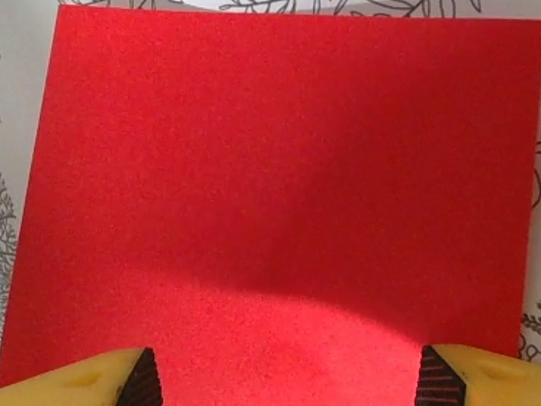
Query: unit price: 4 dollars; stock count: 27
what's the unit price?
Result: 4 dollars
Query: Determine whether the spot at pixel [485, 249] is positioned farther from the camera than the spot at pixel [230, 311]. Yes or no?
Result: No.
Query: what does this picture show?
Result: a flat red square-looking sheet lies on a white surface with dark leafy line drawings, with two yellow and black gripper fingers at the bottom corners.
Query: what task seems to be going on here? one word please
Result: unclear
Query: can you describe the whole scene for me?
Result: a plain red sheet fills most of the view, lying on a white surface printed with dark plant-like line art. a soft shadow falls across much of the red, leaving a brighter patch near the bottom. two yellow gripper fingers with black ridged tips poke in from the lower corners.
